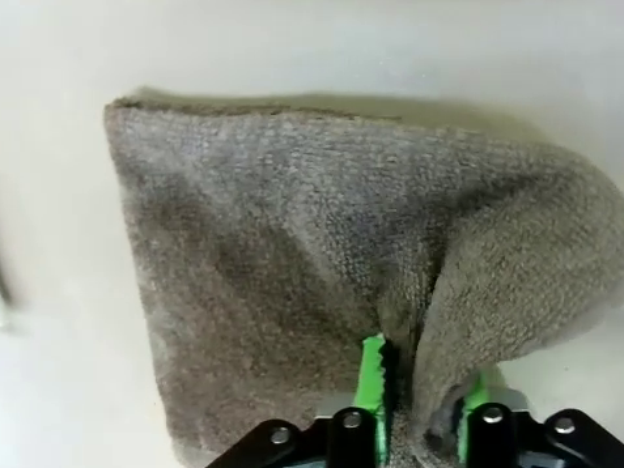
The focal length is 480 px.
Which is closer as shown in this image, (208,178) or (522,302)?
(522,302)

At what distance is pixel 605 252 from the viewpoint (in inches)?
4.11

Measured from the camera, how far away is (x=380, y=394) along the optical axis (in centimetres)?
11.1

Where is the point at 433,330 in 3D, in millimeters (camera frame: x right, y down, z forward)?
(32, 25, 121)

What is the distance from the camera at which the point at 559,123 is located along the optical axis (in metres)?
0.113

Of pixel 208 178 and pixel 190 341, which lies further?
pixel 190 341

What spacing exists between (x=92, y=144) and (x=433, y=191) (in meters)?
0.114

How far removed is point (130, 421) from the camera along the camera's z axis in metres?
0.210

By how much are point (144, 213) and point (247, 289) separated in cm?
4.1

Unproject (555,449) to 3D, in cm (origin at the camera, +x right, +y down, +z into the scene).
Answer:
(4.9, 4.4, 8.2)

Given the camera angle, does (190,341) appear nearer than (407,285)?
No

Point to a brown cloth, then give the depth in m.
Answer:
(294, 242), 0.135 m

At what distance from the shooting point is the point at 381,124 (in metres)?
0.118

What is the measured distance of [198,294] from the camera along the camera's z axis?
0.151 metres

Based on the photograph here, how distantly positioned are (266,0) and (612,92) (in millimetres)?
97

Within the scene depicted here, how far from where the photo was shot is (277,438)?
0.312 feet

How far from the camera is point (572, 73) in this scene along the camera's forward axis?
107 mm

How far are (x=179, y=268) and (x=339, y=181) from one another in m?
0.061
